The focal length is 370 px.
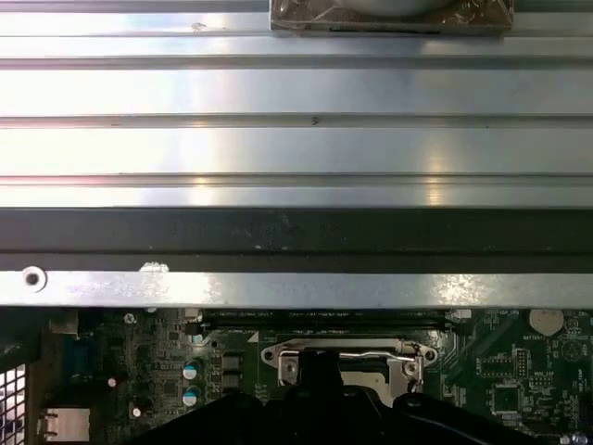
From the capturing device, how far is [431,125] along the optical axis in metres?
0.248

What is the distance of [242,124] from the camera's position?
24.8 centimetres

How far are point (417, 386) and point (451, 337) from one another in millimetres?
34

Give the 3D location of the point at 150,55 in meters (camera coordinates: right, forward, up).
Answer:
(-0.097, 0.245, 0.115)

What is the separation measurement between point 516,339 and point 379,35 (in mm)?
211

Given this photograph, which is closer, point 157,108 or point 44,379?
point 44,379

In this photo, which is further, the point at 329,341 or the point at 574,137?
the point at 574,137

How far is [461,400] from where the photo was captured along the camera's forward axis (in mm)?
213

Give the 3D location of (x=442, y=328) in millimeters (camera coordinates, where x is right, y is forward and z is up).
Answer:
(85, 210, -59)

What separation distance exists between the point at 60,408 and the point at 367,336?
166 mm

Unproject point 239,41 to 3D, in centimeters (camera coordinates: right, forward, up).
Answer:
(-3.7, 24.7, 12.5)

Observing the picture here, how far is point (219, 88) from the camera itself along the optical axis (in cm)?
24.6

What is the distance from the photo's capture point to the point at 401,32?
247 millimetres

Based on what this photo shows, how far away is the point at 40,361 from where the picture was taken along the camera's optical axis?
18.5 cm

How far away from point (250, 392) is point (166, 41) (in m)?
0.232

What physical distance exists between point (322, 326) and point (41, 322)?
14.7 centimetres

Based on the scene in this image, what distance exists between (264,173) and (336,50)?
0.316 ft

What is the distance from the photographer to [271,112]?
0.246 m

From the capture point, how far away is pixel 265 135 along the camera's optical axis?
0.810ft

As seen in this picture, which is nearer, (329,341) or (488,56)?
(329,341)

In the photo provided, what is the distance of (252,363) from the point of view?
214 millimetres
